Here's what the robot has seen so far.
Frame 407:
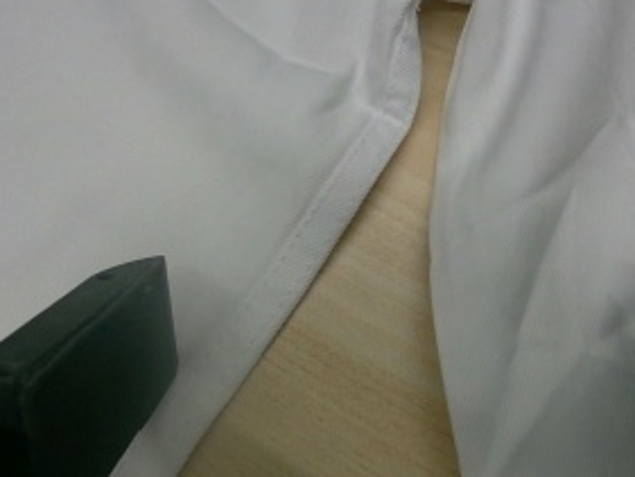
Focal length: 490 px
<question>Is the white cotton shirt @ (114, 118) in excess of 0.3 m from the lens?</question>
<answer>no</answer>
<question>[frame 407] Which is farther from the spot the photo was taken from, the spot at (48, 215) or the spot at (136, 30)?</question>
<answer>spot at (136, 30)</answer>
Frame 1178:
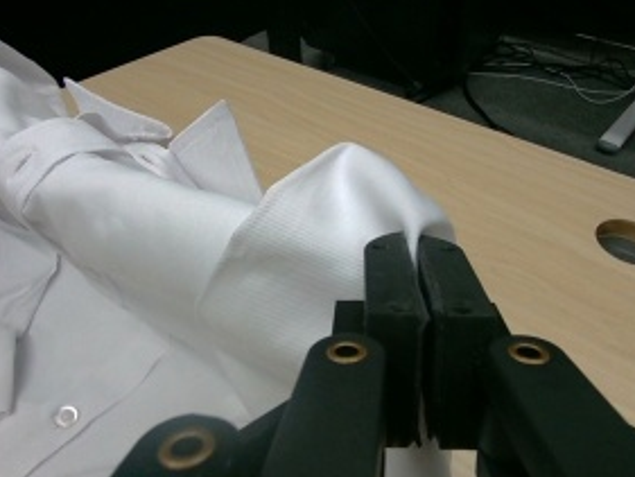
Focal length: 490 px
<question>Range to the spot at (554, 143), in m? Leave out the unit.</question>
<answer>1.568</answer>
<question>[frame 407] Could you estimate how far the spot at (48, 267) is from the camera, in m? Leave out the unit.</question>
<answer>0.112</answer>
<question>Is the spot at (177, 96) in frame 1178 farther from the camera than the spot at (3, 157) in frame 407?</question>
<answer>yes</answer>
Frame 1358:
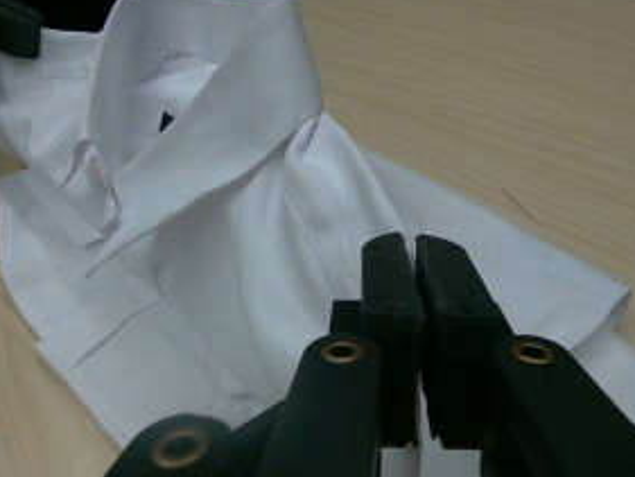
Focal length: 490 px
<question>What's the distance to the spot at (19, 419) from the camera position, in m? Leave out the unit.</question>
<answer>0.220</answer>
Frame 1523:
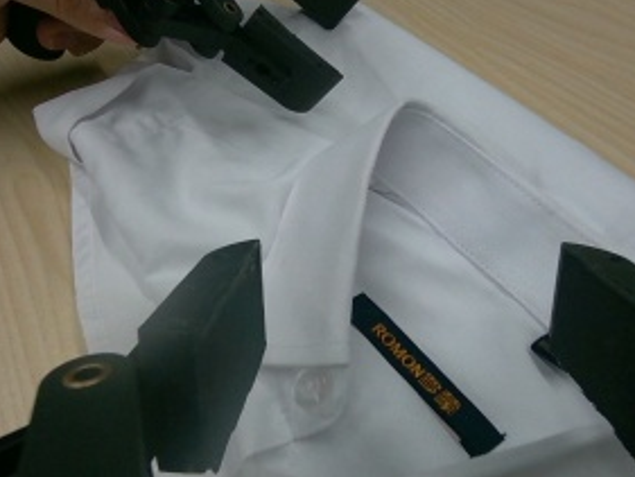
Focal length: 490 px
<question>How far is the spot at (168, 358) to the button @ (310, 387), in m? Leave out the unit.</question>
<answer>0.090</answer>
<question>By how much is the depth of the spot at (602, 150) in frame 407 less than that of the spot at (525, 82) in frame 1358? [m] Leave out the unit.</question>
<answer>0.222</answer>
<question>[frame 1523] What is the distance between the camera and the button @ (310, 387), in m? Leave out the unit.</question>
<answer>0.148</answer>
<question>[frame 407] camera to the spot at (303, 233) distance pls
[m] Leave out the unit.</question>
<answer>0.110</answer>
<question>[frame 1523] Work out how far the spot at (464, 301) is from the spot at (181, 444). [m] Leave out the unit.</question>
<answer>0.117</answer>
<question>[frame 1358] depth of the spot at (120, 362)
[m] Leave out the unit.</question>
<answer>0.229</answer>
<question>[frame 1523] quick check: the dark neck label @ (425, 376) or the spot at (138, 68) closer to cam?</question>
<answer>dark neck label @ (425, 376)</answer>
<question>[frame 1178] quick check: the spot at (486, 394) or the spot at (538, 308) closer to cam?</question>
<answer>spot at (486, 394)</answer>
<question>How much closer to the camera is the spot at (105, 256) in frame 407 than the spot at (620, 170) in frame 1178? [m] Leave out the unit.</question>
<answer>1.345</answer>
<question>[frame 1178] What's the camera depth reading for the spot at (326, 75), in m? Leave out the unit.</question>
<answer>0.548</answer>
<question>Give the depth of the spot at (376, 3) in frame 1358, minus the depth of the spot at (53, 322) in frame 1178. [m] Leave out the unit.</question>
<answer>0.164</answer>
